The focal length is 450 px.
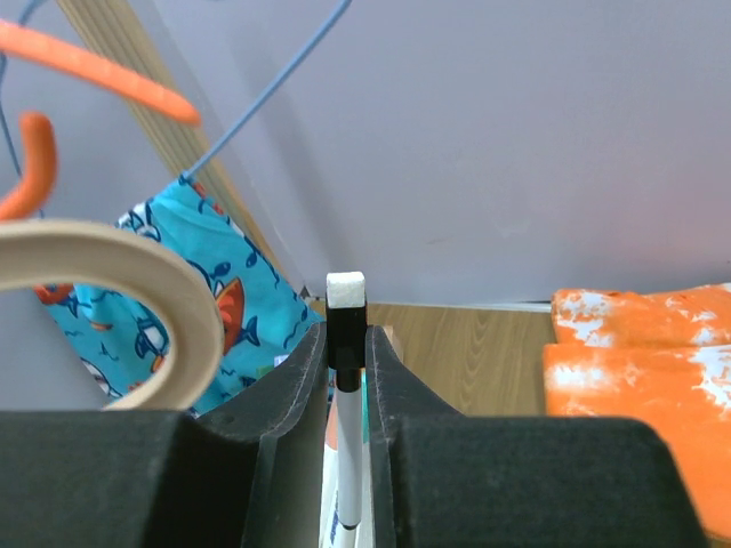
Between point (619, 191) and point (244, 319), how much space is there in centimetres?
45.9

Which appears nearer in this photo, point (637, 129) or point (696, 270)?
point (637, 129)

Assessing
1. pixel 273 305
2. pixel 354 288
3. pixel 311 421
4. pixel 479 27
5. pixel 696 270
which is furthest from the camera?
pixel 696 270

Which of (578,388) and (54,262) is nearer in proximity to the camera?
(54,262)

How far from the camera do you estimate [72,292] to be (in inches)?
15.06

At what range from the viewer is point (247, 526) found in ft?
0.188

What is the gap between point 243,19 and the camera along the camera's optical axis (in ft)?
1.702

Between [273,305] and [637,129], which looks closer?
[273,305]

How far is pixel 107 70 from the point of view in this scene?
0.103m

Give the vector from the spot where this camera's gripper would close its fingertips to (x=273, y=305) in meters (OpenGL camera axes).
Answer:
(-0.069, -0.002, -0.208)

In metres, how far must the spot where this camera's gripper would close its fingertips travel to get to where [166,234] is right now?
0.233

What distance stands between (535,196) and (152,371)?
481 mm

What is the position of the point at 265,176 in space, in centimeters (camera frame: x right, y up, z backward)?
(-15.4, 15.4, -66.9)

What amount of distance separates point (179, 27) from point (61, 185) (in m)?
0.249

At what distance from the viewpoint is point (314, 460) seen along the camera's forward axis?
0.322 feet

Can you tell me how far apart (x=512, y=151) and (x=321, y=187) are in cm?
27.0

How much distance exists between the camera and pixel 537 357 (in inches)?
21.51

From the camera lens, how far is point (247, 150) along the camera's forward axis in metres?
0.645

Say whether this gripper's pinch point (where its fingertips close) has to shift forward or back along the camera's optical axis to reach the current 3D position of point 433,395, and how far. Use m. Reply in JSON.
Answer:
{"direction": "back", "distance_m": 0.062}

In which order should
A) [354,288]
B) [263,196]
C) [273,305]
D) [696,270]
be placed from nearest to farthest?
[354,288], [273,305], [696,270], [263,196]

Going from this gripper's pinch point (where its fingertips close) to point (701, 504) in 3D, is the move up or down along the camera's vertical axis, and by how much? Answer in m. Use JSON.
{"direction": "down", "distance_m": 0.166}

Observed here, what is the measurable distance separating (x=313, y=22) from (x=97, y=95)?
0.245 m

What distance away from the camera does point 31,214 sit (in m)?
0.118

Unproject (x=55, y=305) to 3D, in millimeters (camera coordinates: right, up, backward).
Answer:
(-283, -23, -399)

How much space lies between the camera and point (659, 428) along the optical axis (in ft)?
1.358

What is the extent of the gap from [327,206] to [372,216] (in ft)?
0.235

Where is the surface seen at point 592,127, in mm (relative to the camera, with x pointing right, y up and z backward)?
(249, 169, -493)
